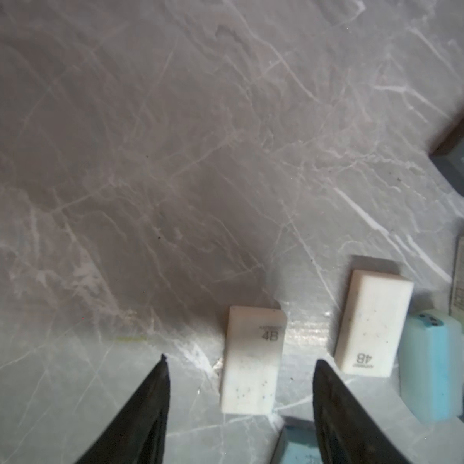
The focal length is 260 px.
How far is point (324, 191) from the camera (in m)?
0.11
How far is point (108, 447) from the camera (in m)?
0.06
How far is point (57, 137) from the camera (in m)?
0.10
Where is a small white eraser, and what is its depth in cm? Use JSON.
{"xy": [379, 295], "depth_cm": 11.2}
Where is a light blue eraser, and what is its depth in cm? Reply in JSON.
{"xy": [430, 348], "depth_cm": 11.3}
